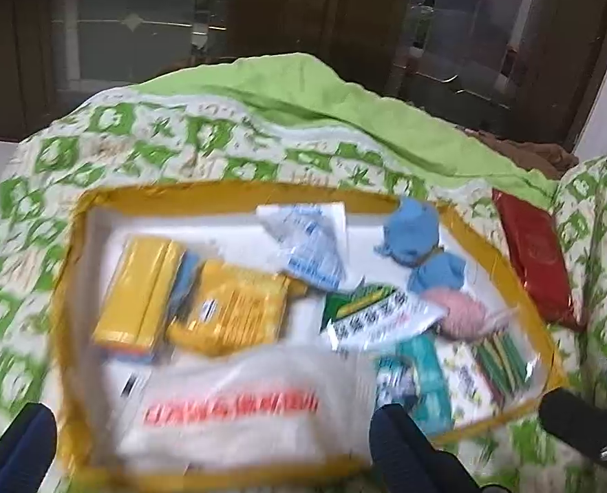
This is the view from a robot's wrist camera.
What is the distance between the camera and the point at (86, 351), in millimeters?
192 mm or so.
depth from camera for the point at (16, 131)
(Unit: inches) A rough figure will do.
It's 45 in away.
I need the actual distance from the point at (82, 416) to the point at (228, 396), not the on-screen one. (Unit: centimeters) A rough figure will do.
About 6 cm, straight-line.
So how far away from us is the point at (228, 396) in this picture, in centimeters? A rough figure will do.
17 cm from the camera.
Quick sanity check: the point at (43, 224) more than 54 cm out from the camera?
No.
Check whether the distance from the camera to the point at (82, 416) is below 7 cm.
No.
